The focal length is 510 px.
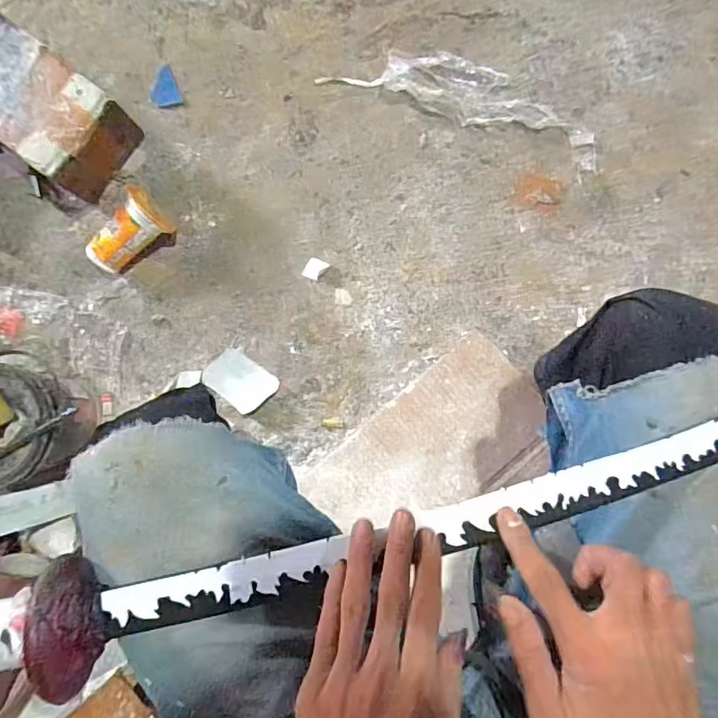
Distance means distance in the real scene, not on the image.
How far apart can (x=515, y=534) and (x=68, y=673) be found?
0.260 meters

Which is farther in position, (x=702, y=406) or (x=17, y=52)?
(x=17, y=52)

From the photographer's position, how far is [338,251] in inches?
25.69

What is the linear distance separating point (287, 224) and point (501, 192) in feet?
0.927

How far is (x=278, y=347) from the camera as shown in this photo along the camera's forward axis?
644 mm

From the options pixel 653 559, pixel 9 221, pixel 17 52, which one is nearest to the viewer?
pixel 653 559

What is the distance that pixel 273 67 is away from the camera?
685 mm

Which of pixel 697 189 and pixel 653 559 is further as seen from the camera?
pixel 697 189

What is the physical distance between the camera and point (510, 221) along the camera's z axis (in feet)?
2.168

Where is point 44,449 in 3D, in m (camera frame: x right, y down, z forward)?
(-0.326, 0.094, 0.526)

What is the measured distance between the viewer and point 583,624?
0.898 ft

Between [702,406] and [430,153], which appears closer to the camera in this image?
[702,406]

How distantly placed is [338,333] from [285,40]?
1.345 feet

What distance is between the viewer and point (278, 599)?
300 millimetres

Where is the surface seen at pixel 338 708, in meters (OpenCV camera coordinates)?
(-0.011, 0.182, 0.264)

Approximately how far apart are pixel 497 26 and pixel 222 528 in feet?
2.361

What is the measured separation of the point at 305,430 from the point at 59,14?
0.667 metres

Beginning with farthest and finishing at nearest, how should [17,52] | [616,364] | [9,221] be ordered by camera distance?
[9,221] → [17,52] → [616,364]

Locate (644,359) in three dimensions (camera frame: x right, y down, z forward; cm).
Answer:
(20.6, 0.1, 36.6)

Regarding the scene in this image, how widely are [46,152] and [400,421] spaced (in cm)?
51.4

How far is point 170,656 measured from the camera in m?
0.302

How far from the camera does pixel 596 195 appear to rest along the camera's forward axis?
66.4 cm

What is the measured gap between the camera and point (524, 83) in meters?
0.676
